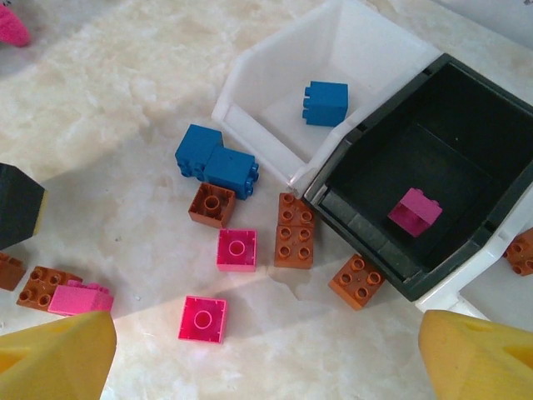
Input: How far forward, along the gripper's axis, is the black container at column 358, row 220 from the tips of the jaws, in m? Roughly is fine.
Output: 0.16 metres
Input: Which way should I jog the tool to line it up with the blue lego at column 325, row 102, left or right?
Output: right
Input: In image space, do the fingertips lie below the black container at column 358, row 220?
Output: yep
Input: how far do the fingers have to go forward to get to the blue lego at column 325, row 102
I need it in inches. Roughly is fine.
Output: 10 inches
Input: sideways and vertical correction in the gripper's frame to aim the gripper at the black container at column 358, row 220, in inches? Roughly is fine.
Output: right by 3 inches, down by 2 inches
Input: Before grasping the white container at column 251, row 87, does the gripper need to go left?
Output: yep
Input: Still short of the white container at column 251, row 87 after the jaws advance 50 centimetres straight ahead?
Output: nope
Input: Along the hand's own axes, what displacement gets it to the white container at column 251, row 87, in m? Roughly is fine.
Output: left by 0.01 metres, up by 0.04 metres, forward by 0.27 metres
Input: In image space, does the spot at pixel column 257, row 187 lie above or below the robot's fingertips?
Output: above
